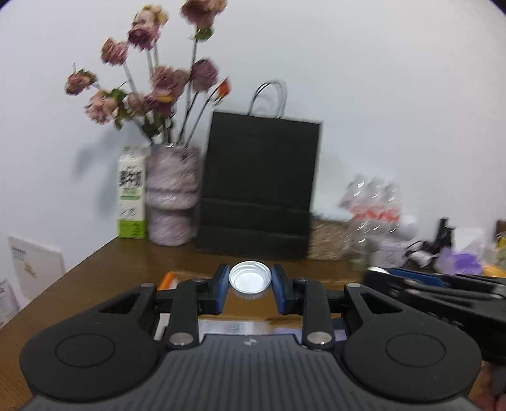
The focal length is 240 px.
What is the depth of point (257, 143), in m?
0.50
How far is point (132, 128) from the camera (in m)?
0.59
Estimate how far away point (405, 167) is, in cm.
61.6
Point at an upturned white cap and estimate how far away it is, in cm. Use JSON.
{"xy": [249, 282], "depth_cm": 14.0}
